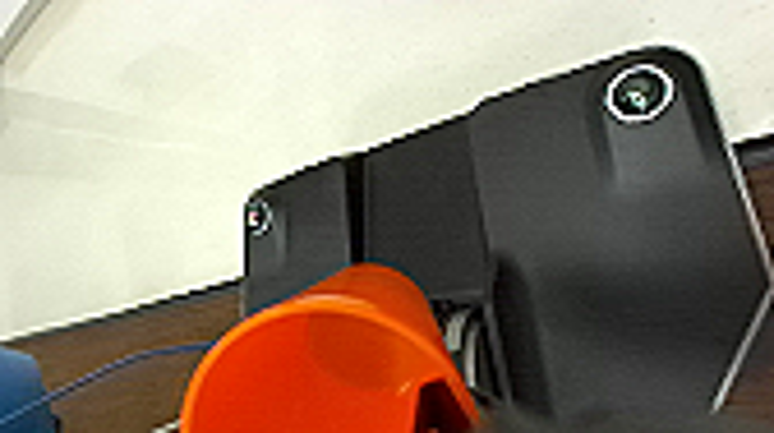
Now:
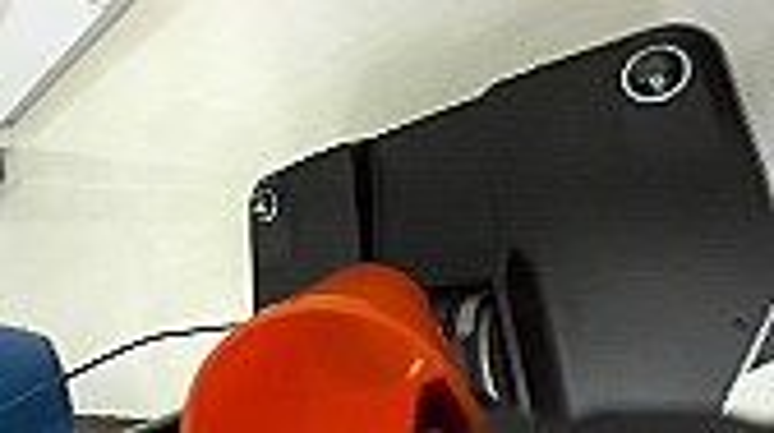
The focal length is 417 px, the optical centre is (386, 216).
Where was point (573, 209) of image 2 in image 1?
[559, 225]
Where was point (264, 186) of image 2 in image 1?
[257, 198]
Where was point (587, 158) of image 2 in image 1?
[572, 175]
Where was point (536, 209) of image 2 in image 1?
[523, 224]
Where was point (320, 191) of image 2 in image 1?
[311, 203]
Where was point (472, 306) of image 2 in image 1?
[458, 324]
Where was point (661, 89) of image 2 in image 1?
[643, 109]
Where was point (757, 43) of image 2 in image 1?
[739, 65]
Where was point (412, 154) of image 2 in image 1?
[403, 168]
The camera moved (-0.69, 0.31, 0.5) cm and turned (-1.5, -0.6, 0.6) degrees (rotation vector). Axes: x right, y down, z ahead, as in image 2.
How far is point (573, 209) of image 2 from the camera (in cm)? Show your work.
In image 1: (559, 225)
Lens distortion: small
Corrected for the turn = (559, 225) rotated by (1.5, 0.6, -0.6) degrees = (564, 212)
Parallax in x = 564 - 573 = -9 px, too small to triangulate
Depth ≈ 41.5 cm
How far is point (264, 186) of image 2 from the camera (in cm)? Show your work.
In image 1: (257, 198)
Lens distortion: small
Corrected for the turn = (257, 198) rotated by (1.5, 0.6, -0.6) degrees = (261, 188)
Parallax in x = 261 - 264 = -3 px, too small to triangulate
Depth ≈ 68.1 cm
